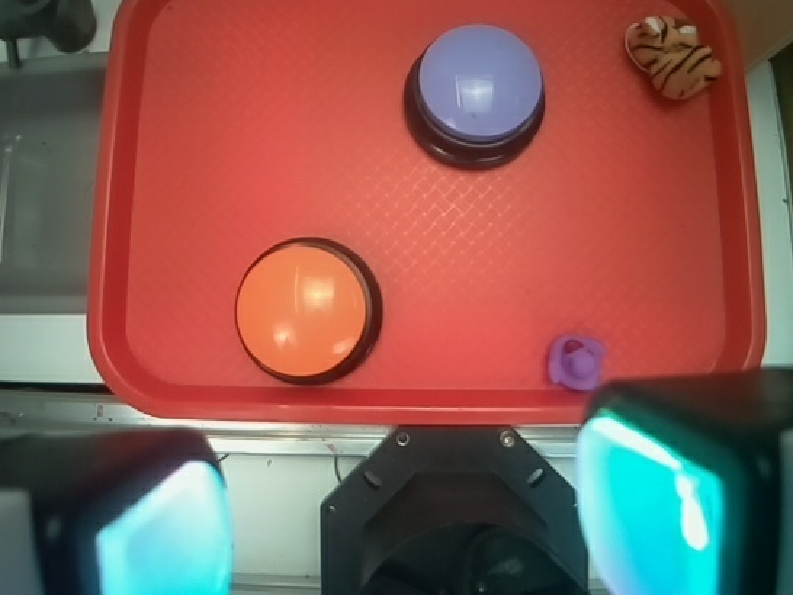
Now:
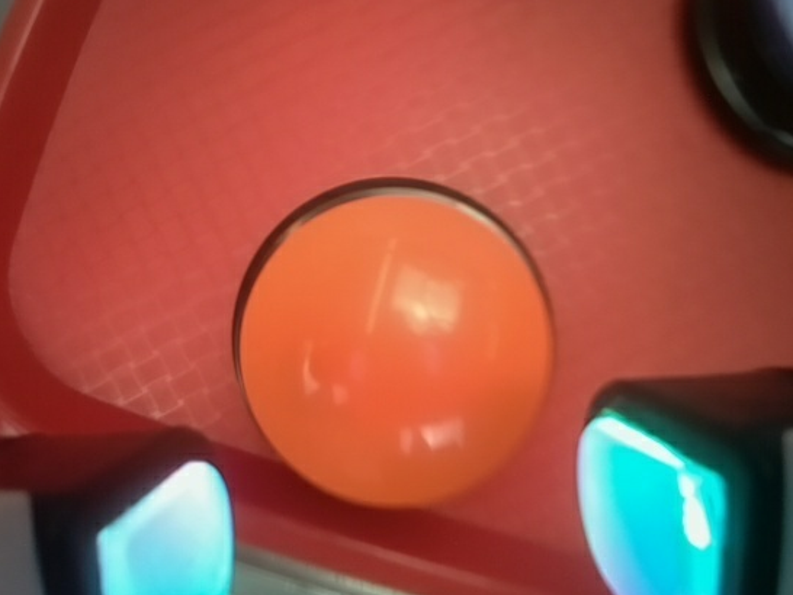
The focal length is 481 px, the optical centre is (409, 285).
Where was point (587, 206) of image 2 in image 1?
[383, 222]
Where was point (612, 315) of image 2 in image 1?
[412, 268]
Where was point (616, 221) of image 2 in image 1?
[399, 224]
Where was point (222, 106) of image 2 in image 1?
[203, 237]
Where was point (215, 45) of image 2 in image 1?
[191, 210]
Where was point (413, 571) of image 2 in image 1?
[351, 409]
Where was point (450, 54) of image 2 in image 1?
[298, 176]
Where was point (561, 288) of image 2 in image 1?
[383, 263]
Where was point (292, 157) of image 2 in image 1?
[242, 248]
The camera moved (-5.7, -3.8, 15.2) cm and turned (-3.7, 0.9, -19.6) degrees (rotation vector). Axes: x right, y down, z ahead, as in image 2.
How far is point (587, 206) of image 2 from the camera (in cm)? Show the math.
Match in image 1: (383, 222)
Lens distortion: small
Corrected for the turn = (383, 222) rotated by (3.7, -0.9, 19.6) degrees = (403, 184)
Shift in x = 403 - 587 = -184 px
Pixels from centre = 403 - 409 = -6 px
Depth = (focal length * move right - pixels from centre * move ahead) / shift = (481 * (-5.7) - (-6) * 15.2) / (-184) = (-2741.7 - (-91.2)) / (-184) = -2650.5 / (-184) = 14.4 cm
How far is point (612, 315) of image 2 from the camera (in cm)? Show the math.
Match in image 1: (412, 268)
Lens distortion: small
Corrected for the turn = (412, 268) rotated by (3.7, -0.9, 19.6) degrees = (415, 238)
Shift in x = 415 - 612 = -197 px
Pixels from centre = 415 - 409 = 6 px
Depth = (focal length * move right - pixels from centre * move ahead) / shift = (481 * (-5.7) - 6 * 15.2) / (-197) = (-2741.7 - 91.2) / (-197) = -2832.9 / (-197) = 14.4 cm
